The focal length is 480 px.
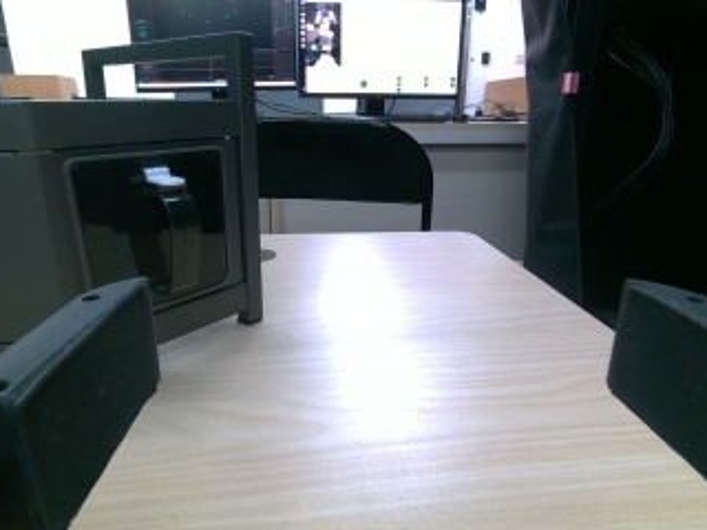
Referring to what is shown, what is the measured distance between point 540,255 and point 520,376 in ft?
3.978

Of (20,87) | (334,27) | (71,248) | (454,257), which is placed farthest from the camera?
(20,87)

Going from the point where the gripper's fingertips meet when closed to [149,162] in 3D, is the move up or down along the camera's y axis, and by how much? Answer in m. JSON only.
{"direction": "up", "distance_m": 0.042}

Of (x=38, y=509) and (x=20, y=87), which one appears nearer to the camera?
(x=38, y=509)

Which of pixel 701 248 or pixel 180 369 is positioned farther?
pixel 701 248

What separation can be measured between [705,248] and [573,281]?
308 mm

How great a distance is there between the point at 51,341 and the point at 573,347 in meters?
0.204

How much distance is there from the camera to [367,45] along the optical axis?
174.6 cm

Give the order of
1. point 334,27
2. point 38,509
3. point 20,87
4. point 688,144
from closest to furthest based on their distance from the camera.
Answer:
point 38,509
point 688,144
point 334,27
point 20,87

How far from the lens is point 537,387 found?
0.181 metres

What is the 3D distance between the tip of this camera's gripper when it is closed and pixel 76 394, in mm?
65

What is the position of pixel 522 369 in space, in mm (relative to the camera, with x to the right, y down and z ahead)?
(67, 42, 193)

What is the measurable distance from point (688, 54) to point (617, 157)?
26.9 cm

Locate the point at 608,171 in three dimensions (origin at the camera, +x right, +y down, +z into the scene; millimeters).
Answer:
(665, -245, 1276)

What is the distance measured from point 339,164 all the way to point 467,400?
2.692 ft

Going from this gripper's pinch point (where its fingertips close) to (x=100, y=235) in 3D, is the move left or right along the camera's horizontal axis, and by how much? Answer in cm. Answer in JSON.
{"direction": "left", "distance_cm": 8.8}

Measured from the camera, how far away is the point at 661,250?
1258 millimetres

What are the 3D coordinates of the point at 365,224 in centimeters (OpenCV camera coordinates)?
(3.6, -12.6, 149.1)

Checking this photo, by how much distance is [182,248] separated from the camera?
160 mm

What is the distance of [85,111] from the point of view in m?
0.144

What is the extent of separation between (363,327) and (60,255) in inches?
5.10

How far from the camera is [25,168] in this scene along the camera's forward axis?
13.6 centimetres

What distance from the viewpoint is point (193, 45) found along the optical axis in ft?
0.620

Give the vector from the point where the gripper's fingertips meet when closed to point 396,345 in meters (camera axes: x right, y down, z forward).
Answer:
(0.014, 0.029, 0.098)

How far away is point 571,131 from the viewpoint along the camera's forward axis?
4.167 ft

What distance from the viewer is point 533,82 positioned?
4.397 ft
